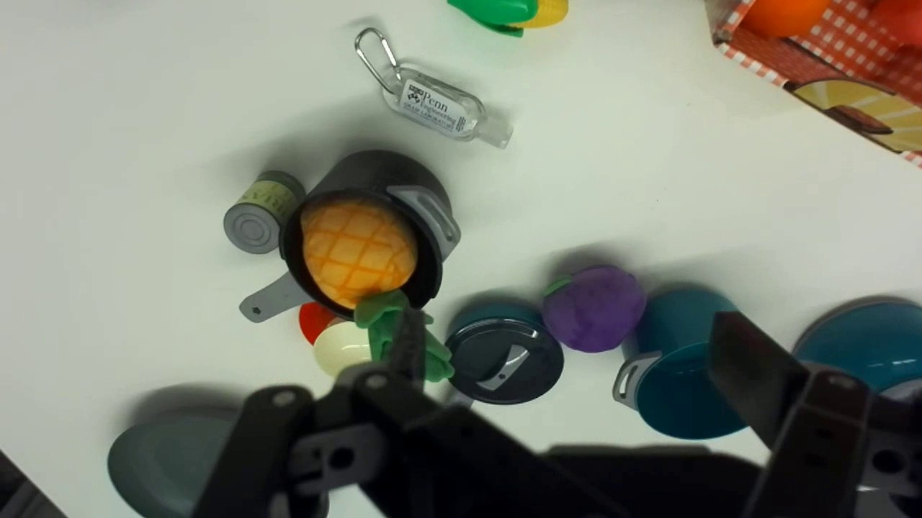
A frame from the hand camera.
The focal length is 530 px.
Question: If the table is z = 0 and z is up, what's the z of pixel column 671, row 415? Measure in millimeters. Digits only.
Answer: 61

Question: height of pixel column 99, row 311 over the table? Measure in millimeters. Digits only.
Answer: 0

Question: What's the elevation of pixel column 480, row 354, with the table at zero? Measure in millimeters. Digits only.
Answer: 36

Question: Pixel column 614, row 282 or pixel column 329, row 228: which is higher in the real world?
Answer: pixel column 329, row 228

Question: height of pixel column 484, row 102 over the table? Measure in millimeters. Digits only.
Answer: 0

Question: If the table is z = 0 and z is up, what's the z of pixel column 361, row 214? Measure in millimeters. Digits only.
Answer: 78

